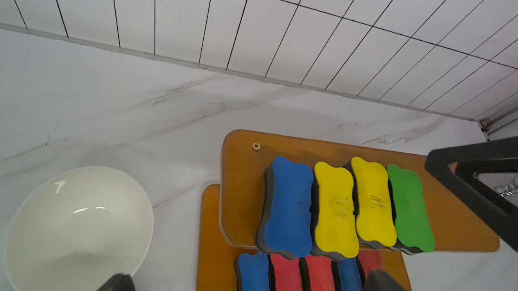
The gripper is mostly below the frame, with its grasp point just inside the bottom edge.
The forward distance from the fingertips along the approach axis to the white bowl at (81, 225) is 5.8 in.
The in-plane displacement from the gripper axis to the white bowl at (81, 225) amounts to 6.8 in to the left and 4.8 in down.
